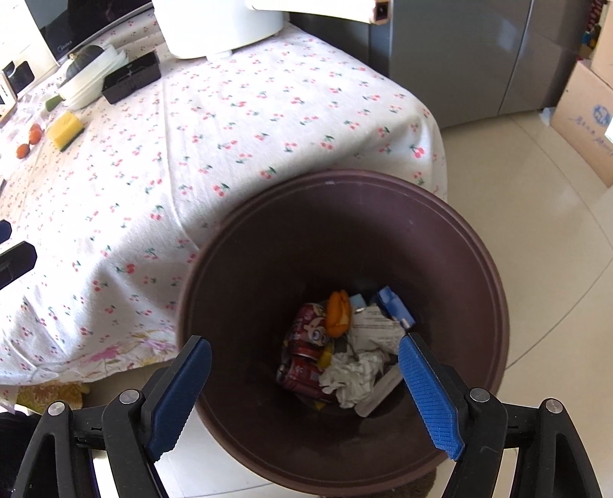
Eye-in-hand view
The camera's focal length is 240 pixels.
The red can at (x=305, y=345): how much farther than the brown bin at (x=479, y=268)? About 20.4 centimetres further away.
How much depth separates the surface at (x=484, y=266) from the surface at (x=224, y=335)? The surface at (x=224, y=335) is 5.9 centimetres farther back.
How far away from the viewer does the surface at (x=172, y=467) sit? Maybe 36.1 centimetres.
